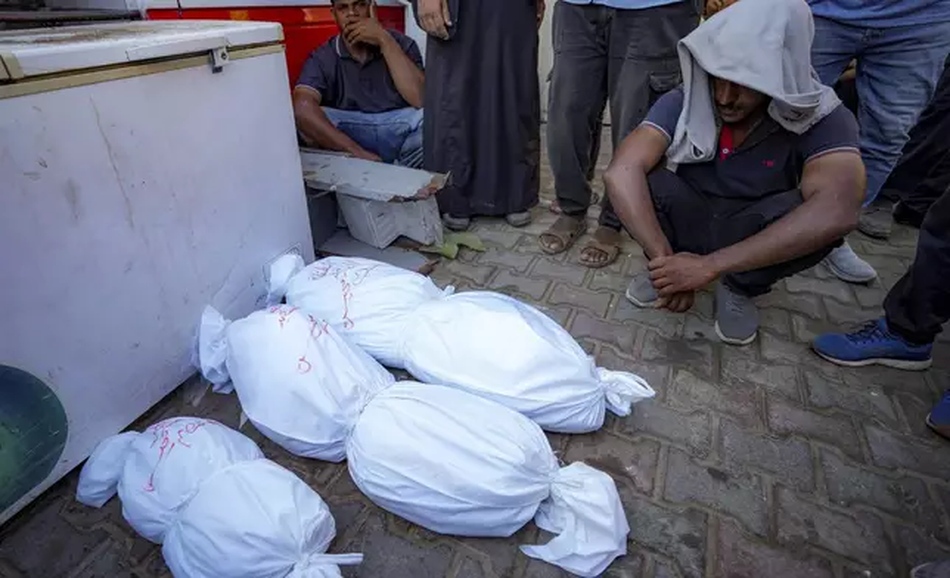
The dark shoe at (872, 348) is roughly 0.3 ft across.
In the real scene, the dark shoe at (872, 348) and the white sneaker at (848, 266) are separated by 1.6 ft, point to point.
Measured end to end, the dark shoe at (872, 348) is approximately 0.9 ft.
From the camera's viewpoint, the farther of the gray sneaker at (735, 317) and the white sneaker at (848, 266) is the white sneaker.
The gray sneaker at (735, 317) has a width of 0.4 ft.
